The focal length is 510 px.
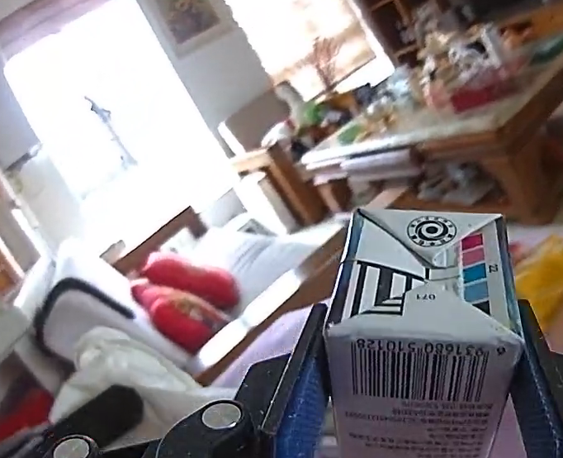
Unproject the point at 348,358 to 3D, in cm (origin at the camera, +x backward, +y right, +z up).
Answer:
(-10.3, 1.3, -2.7)

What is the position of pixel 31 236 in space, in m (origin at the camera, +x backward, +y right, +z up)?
(-2.239, -1.207, -0.048)

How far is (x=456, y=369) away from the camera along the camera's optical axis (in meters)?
0.10

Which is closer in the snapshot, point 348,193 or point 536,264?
point 536,264

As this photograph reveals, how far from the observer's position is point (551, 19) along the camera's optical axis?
9.270 feet

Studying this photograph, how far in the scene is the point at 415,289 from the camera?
10.6 centimetres

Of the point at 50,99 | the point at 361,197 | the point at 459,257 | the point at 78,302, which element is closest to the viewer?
the point at 459,257

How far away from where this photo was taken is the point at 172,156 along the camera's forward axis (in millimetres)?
3754

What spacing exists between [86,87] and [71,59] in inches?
9.55

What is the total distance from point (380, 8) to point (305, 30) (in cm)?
75.7

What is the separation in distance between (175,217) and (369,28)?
255.5 cm

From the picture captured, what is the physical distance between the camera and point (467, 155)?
5.889ft

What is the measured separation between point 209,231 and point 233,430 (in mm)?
3110

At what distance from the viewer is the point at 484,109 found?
5.900 feet

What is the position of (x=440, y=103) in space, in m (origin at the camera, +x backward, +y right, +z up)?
(-2.111, 0.682, 0.548)

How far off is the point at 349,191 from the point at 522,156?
1263 mm

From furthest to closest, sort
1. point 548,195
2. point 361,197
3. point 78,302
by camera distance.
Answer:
point 361,197 → point 548,195 → point 78,302

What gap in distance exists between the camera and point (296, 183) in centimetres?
325.2

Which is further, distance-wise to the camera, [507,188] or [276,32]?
[276,32]

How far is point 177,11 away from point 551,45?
2.90 metres

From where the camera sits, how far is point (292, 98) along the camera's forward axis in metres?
3.88

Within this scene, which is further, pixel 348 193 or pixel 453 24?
pixel 453 24

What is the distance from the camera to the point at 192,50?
149.33 inches
